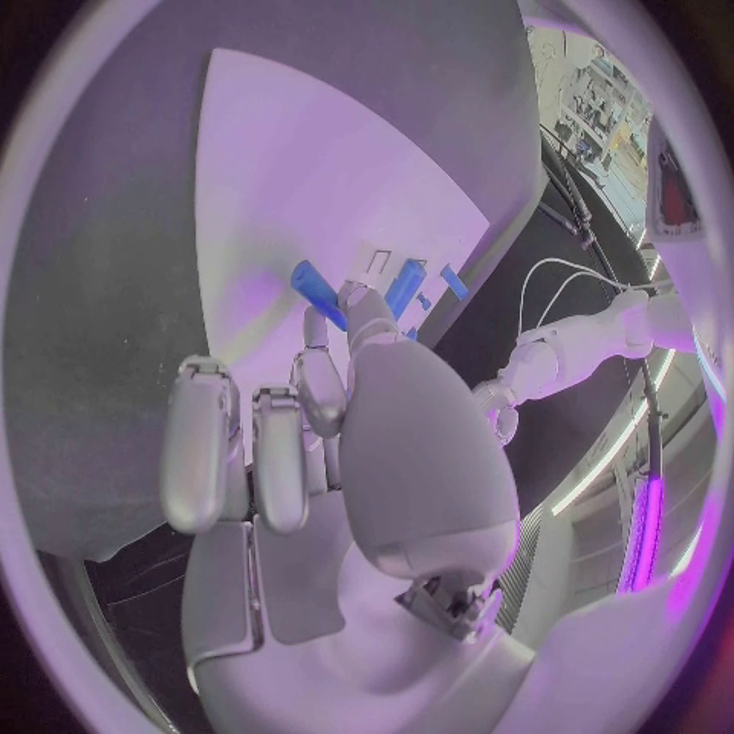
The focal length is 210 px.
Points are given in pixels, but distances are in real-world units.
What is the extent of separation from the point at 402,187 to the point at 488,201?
0.663 ft

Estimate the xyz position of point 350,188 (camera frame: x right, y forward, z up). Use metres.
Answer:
(-0.005, 0.104, 0.083)

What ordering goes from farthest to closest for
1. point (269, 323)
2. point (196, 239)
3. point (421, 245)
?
1. point (421, 245)
2. point (269, 323)
3. point (196, 239)

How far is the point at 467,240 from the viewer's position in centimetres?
26.8

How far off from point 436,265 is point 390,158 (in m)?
0.170

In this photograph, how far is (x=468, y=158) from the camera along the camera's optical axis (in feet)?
0.462

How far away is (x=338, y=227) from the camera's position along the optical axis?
0.391ft

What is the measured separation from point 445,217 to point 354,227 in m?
0.124

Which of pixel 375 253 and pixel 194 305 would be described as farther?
pixel 375 253

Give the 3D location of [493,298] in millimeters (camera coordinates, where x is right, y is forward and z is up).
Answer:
(521, 696, 214)

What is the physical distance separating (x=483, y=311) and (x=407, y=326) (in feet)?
1.949

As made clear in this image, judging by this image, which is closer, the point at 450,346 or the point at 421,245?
the point at 421,245

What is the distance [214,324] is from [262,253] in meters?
0.046

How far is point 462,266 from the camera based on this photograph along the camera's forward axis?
0.355 m

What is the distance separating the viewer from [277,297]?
0.127 m

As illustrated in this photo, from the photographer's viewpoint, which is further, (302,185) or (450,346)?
(450,346)

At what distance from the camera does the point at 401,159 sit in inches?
4.21

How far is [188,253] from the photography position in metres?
0.073

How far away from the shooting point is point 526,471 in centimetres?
89.1

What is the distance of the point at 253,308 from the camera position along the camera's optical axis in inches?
4.66

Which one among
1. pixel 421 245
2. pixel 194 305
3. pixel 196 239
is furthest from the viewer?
pixel 421 245

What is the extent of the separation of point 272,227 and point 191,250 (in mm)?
42

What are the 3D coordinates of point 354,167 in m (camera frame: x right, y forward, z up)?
(-0.003, 0.094, 0.088)
